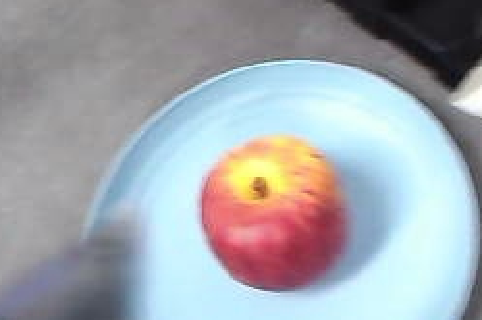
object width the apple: 0.067m
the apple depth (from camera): 0.394m
